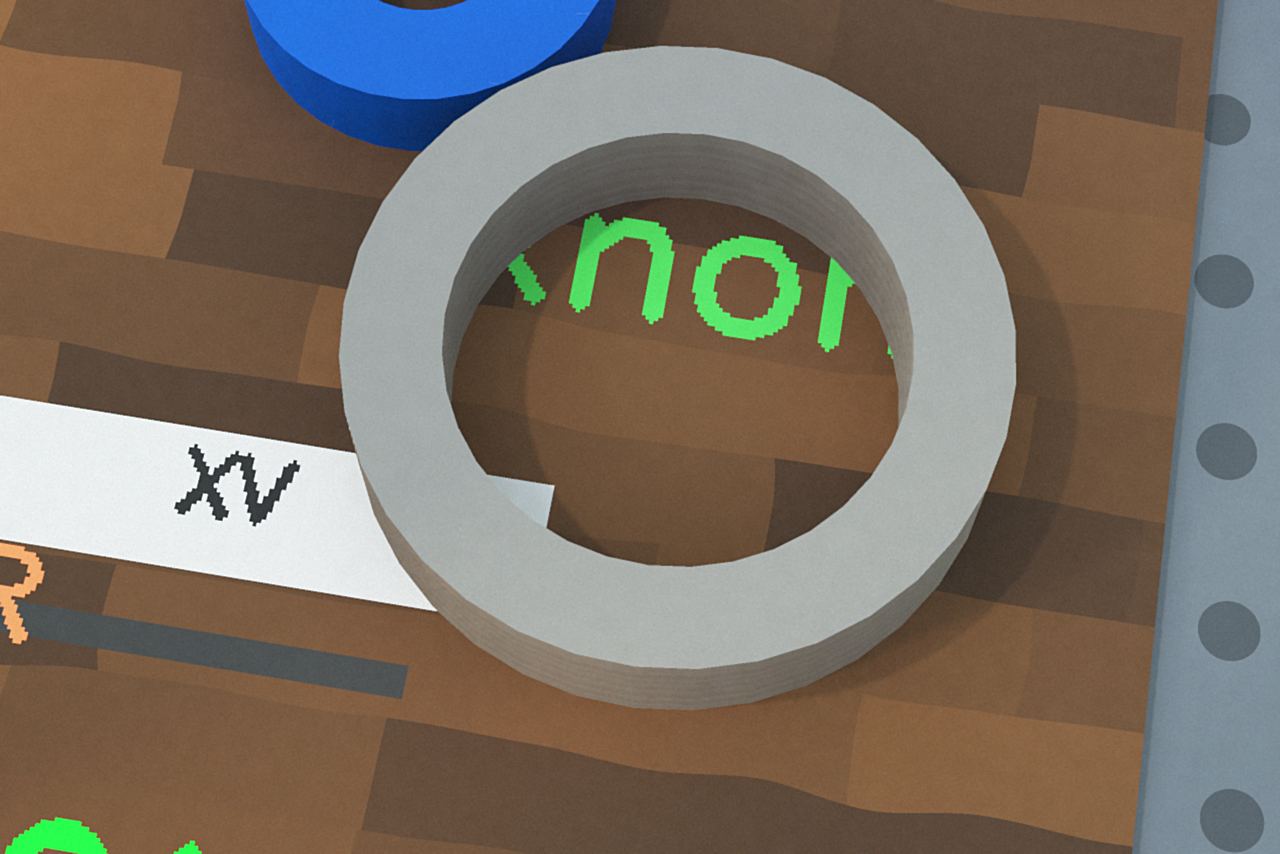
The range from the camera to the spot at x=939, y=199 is 0.425 metres.
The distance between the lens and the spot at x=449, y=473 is 0.407 metres.
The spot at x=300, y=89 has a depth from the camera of 0.451 metres.
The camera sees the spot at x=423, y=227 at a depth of 0.422 metres.
